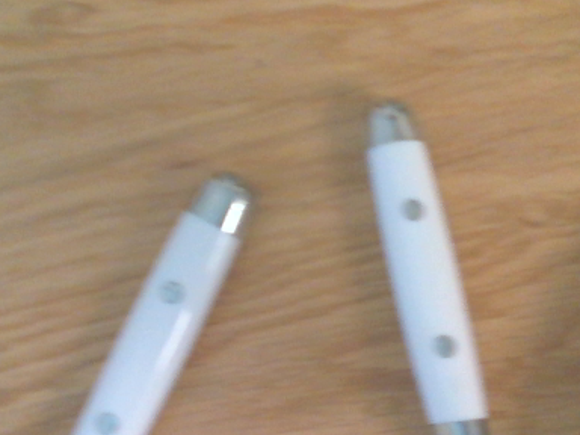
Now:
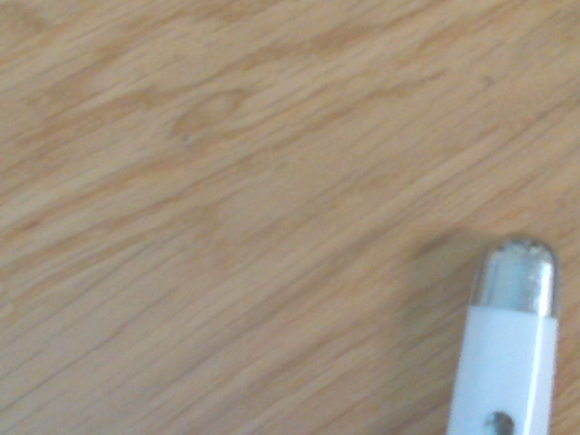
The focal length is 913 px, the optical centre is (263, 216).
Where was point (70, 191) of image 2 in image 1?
out of view
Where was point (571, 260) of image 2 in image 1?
[272, 207]
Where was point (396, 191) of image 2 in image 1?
[172, 118]
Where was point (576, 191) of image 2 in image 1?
[287, 159]
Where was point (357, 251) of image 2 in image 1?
[131, 150]
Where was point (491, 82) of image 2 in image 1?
[262, 64]
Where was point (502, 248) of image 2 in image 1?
[220, 179]
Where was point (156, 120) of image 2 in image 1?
[24, 7]
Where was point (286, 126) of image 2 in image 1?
[114, 45]
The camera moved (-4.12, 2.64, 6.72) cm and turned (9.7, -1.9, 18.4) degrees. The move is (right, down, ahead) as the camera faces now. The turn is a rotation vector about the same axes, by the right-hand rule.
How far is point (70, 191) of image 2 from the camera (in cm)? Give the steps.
In image 1: out of view, so can't triangulate
Estimated depth: about 18.1 cm
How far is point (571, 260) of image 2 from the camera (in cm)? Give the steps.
In image 1: (272, 207)
Lens distortion: small
With the camera's turn undone = (272, 207) rotated by (-9.7, 1.9, -18.4) degrees = (324, 353)
Shift in x = 324 - 571 = -247 px
Pixels from centre = 324 - 263 = 61 px
Depth = (focal length * move right - pixels from centre * move ahead) / shift = (913 * (-4.12) - 61 * 6.72) / (-247) = (-3761.56 - 409.92) / (-247) = -4171.48 / (-247) = 16.9 cm
